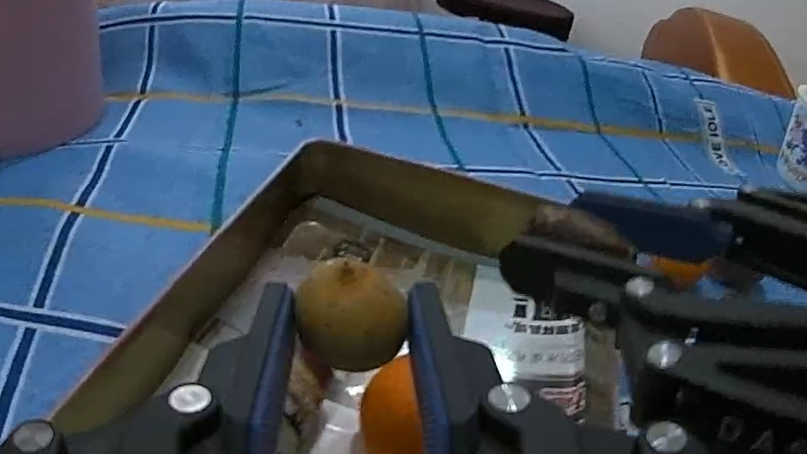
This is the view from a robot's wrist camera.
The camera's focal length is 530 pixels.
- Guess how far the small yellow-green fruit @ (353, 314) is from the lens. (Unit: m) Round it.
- Somewhere near 0.11 m.
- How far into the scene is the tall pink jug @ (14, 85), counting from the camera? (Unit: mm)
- 277 mm from the camera.
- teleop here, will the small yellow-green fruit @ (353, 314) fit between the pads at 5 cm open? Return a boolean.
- True
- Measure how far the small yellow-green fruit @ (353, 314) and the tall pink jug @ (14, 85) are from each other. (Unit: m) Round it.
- Just about 0.28 m.
